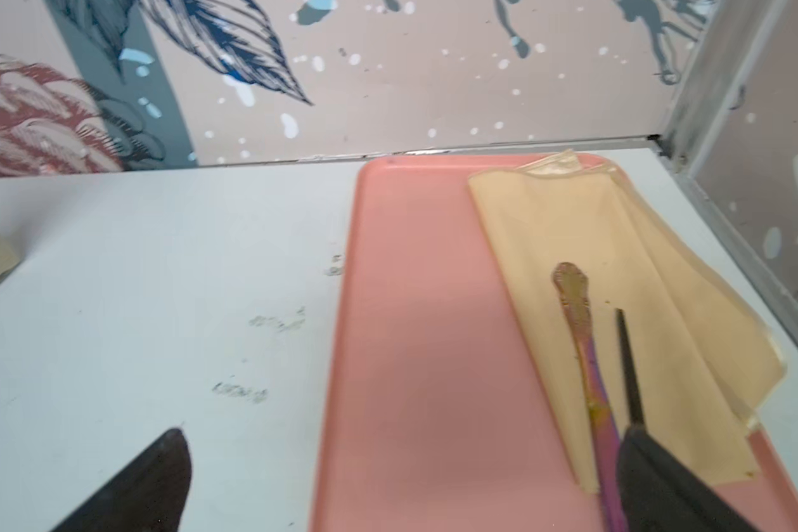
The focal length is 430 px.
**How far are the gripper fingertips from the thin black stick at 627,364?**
Looks like 25.5 cm.

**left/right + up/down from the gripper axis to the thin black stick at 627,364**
It's 15.2 cm to the right and 13.4 cm down.

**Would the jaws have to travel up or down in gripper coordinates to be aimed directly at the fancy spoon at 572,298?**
In the gripper's own frame, pointing straight at the fancy spoon at 572,298 requires the gripper to move down.

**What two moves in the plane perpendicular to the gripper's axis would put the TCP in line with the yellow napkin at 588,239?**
To line the gripper up with the yellow napkin at 588,239 in its own frame, it should move 15.8 cm to the right and 10.2 cm down.

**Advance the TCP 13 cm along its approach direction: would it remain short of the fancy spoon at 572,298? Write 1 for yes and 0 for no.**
1

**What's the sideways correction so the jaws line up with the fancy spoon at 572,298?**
It's 12.8 cm to the right.

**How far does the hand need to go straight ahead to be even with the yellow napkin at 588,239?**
About 25.9 cm, forward only.

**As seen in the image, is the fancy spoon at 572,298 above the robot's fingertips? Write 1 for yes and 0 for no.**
1.

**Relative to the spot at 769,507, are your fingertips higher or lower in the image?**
In the image, the fingertips appear higher than the spot at 769,507.

